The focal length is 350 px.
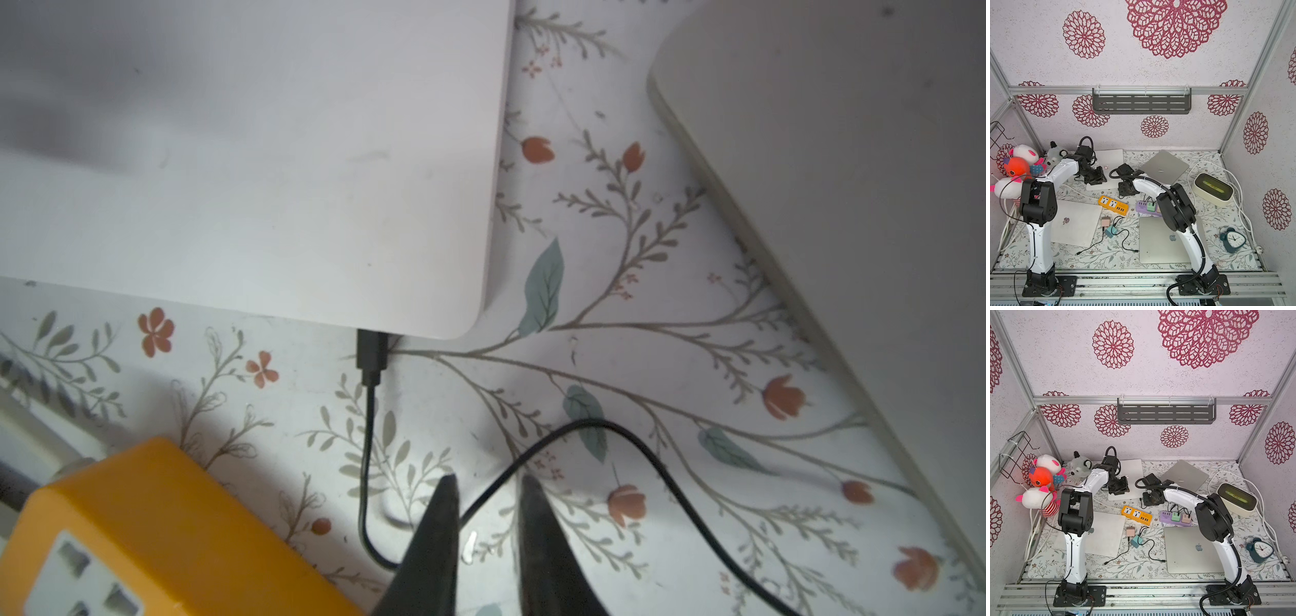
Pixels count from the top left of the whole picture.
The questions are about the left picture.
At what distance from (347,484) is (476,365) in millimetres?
62

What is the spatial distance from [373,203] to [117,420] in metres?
0.135

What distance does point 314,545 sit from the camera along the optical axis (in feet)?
0.406

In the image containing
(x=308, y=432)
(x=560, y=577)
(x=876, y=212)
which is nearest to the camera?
(x=560, y=577)

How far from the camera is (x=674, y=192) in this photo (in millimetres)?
100

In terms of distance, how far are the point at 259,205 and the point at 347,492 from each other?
93mm

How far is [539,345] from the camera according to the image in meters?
0.108

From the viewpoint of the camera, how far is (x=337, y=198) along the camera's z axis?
0.101 m

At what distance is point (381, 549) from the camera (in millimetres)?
120

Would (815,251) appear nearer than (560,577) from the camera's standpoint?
No

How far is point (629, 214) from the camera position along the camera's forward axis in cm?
10.2

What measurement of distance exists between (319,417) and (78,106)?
0.400 ft

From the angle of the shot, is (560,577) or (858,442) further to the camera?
(858,442)

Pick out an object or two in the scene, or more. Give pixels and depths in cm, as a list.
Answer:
- white laptop (239, 159): 10.5 cm

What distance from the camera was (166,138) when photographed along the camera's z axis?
0.353ft

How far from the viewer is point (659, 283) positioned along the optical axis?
102 mm

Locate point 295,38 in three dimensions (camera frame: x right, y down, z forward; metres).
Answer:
(-0.056, -0.071, 0.100)

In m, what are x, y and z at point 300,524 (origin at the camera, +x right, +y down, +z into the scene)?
(-0.068, 0.075, 0.124)
